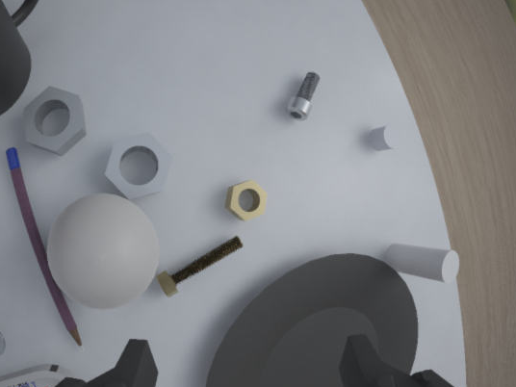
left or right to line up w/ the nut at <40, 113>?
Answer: left
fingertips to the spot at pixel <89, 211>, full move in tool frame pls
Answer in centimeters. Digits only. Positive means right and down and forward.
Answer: (-7.8, -2.9, 6.3)
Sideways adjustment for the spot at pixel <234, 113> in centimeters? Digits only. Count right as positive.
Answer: -0.7
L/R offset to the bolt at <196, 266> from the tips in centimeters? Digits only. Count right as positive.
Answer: -3.3
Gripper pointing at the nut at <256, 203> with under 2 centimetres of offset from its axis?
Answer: Yes
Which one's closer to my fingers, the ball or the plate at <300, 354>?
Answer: ball
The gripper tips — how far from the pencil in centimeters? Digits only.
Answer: 15.9
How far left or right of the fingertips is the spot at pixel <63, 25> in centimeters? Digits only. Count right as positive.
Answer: -13.5
